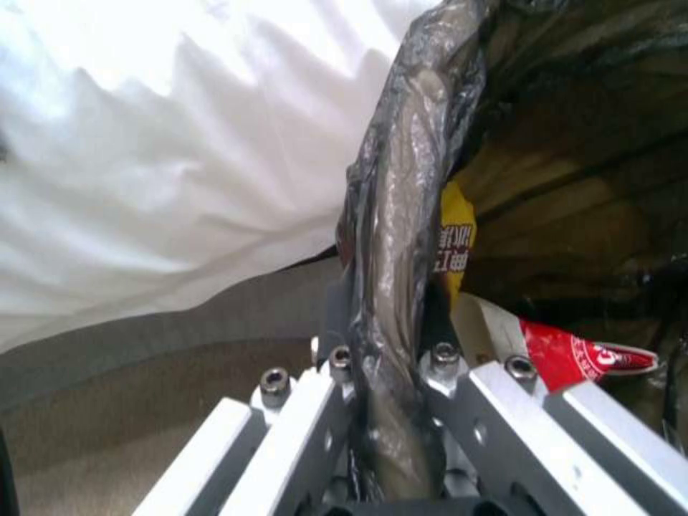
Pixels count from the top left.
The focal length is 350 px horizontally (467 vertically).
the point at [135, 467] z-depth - 20.8 in
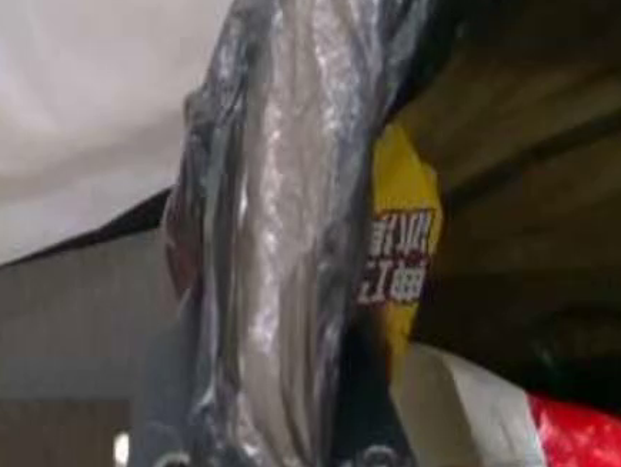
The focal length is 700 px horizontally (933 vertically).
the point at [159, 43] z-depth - 12.1 in
